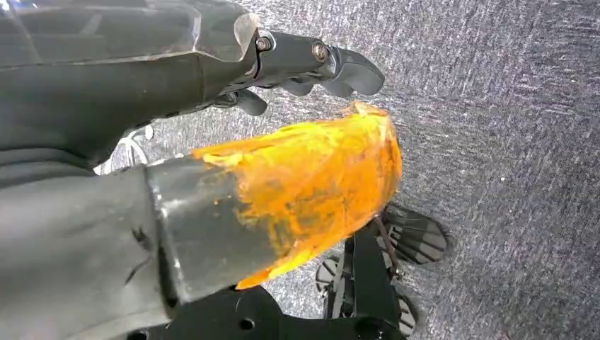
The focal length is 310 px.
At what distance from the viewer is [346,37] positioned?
1.912 feet

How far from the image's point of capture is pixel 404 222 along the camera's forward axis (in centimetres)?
54.5

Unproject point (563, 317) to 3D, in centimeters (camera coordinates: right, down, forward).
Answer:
(38.5, 21.2, 44.4)

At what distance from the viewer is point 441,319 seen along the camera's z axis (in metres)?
0.542

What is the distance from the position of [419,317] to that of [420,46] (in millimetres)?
482

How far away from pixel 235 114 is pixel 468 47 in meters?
0.499

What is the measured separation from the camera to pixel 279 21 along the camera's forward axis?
2.141 ft

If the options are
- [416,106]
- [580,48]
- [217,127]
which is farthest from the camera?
[217,127]

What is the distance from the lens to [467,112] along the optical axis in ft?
1.588

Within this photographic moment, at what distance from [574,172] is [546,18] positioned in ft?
0.710

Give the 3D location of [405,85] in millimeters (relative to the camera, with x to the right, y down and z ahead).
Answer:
(185, -150, 533)

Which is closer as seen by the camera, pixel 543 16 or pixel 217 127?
pixel 543 16

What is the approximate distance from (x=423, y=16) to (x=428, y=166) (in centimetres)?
24.9

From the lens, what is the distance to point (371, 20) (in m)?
0.554

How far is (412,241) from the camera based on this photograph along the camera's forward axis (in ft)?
1.774

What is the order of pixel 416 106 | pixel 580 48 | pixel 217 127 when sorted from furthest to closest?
pixel 217 127 > pixel 416 106 > pixel 580 48

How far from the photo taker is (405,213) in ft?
1.797

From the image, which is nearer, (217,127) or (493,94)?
(493,94)

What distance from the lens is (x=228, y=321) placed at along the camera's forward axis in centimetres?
16.3

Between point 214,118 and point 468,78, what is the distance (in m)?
0.569

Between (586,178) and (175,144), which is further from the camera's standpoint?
(175,144)

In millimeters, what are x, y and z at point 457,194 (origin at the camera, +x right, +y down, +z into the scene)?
(261, 37, 505)

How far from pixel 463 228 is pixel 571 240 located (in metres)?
0.136
